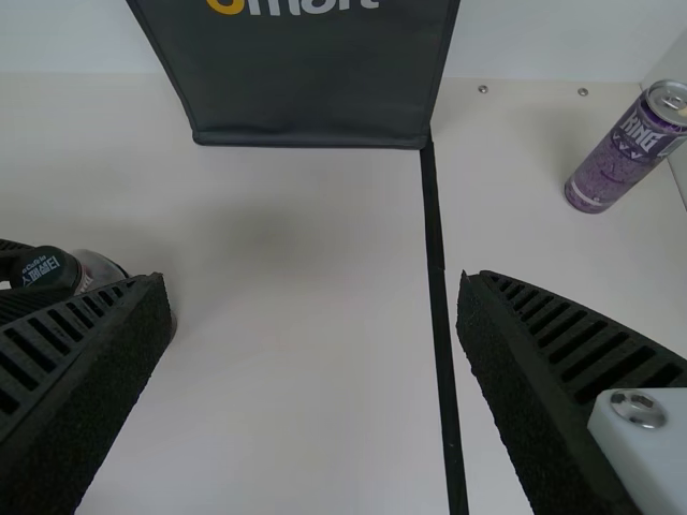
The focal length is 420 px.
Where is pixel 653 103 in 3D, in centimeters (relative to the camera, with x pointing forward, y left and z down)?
(37.3, -27.6, -13.8)

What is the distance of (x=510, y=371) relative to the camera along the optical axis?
3.26 inches

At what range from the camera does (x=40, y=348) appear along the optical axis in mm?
79

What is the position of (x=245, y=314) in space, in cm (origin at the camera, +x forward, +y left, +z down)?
(44.4, 10.4, 6.1)

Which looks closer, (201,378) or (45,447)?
(45,447)

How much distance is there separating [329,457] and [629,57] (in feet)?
2.056

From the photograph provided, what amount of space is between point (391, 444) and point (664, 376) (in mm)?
357

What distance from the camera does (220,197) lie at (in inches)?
19.81

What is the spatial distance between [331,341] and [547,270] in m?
0.254

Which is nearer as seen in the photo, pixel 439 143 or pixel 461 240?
pixel 461 240

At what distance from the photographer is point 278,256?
472 millimetres

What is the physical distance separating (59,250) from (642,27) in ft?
2.224

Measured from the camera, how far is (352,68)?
43.3cm

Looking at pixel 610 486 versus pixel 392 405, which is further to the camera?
pixel 392 405

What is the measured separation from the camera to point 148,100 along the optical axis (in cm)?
56.7

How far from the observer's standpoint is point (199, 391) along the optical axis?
0.411m

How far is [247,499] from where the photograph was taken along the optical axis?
0.373 m

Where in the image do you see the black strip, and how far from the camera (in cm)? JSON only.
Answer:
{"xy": [437, 269], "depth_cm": 46.8}
